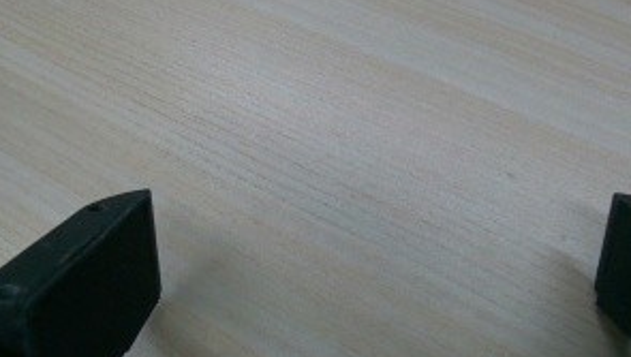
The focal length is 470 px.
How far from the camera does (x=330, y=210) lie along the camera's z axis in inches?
4.28

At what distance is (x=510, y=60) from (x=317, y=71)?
0.05 metres

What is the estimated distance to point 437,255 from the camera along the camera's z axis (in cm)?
10.2

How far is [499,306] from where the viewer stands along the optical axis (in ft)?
0.32

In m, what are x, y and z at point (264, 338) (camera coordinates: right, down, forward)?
(-0.010, 0.033, 0.097)

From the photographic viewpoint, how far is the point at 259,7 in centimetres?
14.1

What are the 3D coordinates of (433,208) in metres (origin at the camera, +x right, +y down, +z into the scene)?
(0.027, 0.007, 0.107)

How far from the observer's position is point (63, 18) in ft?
0.47

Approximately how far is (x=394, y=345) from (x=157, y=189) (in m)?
0.07

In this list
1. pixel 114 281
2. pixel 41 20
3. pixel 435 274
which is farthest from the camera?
pixel 41 20

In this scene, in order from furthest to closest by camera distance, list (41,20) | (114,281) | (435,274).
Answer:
(41,20)
(435,274)
(114,281)

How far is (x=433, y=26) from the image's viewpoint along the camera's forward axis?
133 millimetres

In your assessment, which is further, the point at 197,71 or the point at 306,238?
the point at 197,71

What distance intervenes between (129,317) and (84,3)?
0.11m

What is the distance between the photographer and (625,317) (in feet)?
0.25

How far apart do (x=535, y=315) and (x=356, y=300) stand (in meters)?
0.04

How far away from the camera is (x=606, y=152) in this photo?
110 millimetres

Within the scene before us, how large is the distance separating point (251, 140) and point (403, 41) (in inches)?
2.03

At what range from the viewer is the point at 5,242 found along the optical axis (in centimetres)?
11.1

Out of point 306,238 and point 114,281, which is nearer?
point 114,281

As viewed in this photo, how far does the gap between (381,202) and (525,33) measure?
0.07 m

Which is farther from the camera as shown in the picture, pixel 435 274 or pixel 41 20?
pixel 41 20

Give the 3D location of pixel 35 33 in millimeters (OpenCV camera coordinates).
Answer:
(-84, -44, 142)
